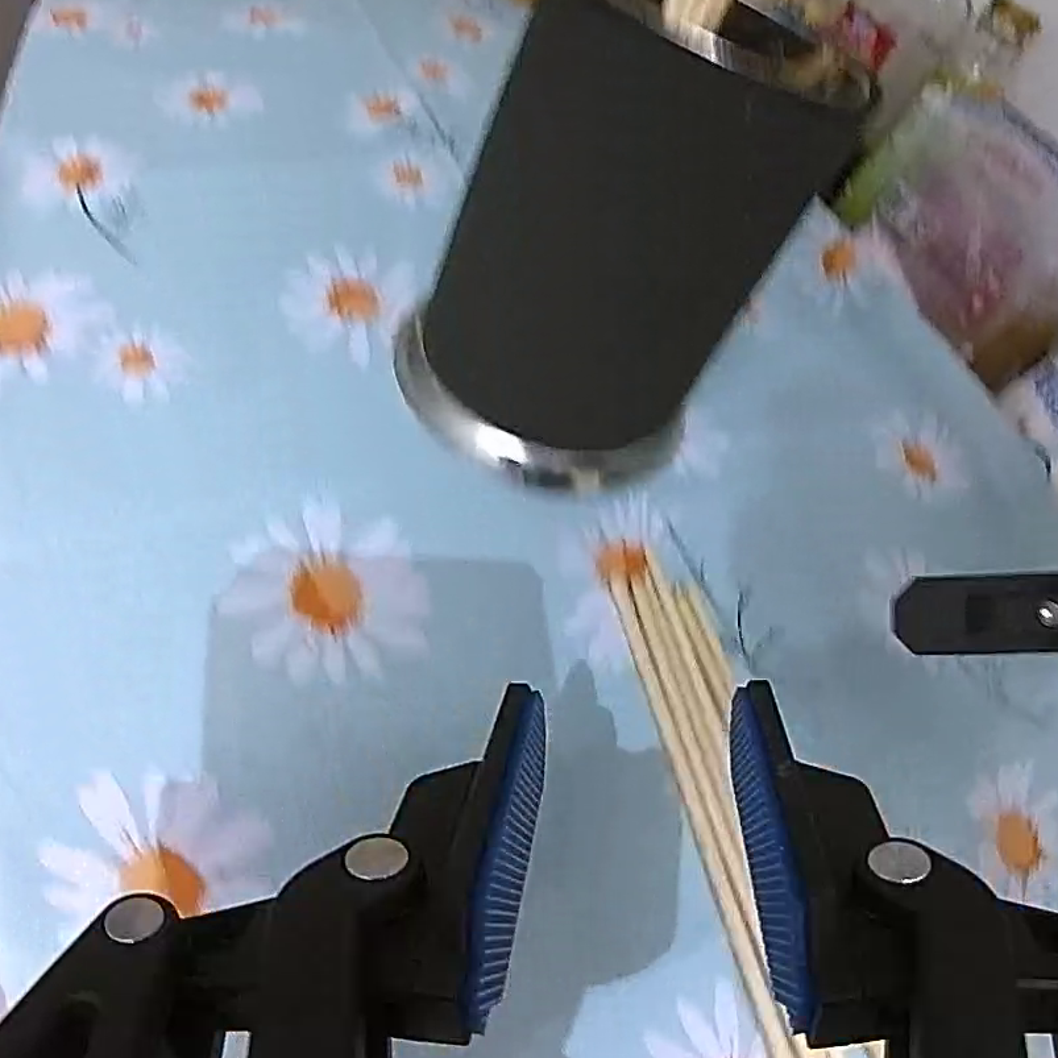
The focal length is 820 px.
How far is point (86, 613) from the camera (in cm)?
18.7
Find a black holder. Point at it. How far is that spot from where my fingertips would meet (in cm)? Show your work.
Where the fingertips would meet: at (643, 718), depth ≈ 13.1 cm
Black holder: at (613, 206), depth ≈ 21.1 cm
Ahead = object depth − fingertip depth = 21.1 − 13.1 = 8.0 cm
Right of the fingertips ≈ -0.8 cm
Down from the fingertips ≈ -11.6 cm
Straight-line distance = √(ahead² + right² + down²) = √(8.0² + (-0.8)² + (-11.6)²) = 14.1 cm
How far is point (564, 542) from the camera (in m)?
0.274
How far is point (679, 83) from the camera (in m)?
0.181
